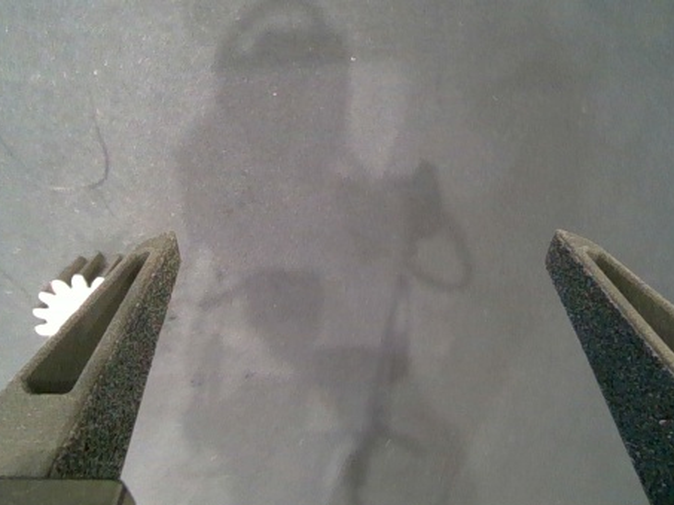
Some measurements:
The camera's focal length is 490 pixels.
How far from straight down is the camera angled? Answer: Approximately 23 degrees
